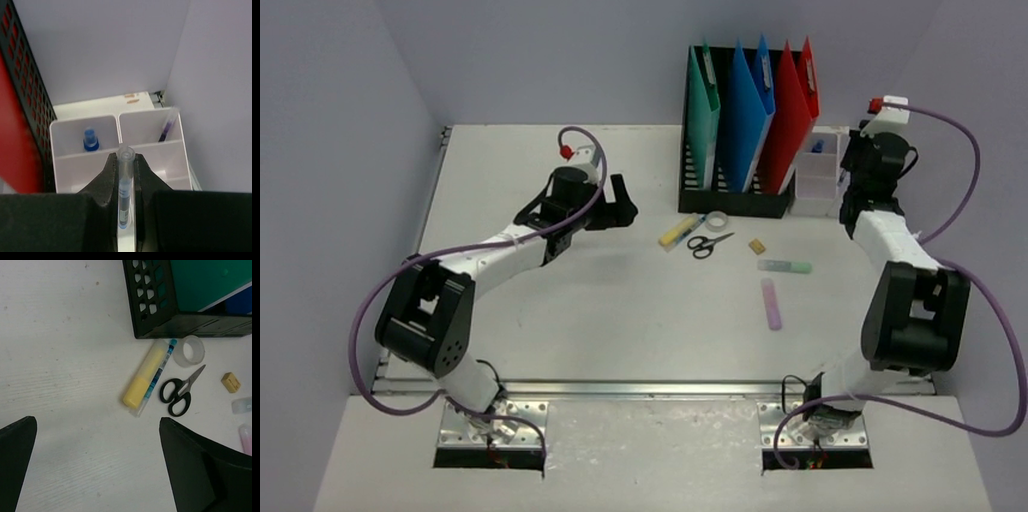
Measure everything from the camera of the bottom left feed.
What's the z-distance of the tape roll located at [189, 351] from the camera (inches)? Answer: About 13.9 in.
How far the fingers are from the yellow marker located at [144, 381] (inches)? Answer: About 6.6 in.
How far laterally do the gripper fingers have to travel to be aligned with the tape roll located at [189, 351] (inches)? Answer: 5.6 in right.
